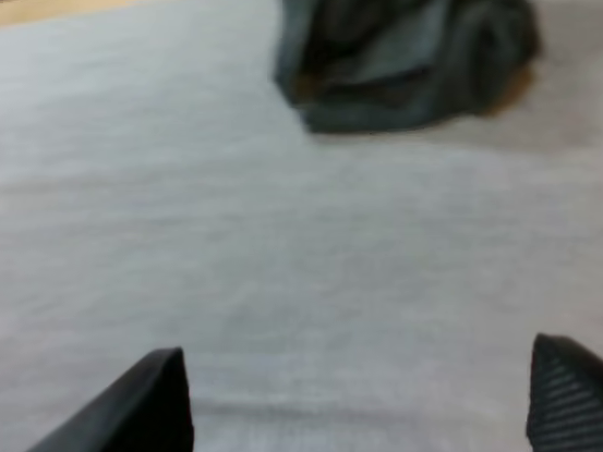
Please determine how far apart point (130,15) and point (542,70) are.
A) 21.3 centimetres
B) 37.2 centimetres
C) 65.1 centimetres
-> B
For this image, determine the depth of point (498,83).
A) 25.5 centimetres
B) 42.9 centimetres
C) 72.5 centimetres
-> B
Could you check if point (409,424) is closer to the camera than 20 centimetres?
A) No
B) Yes
-> A
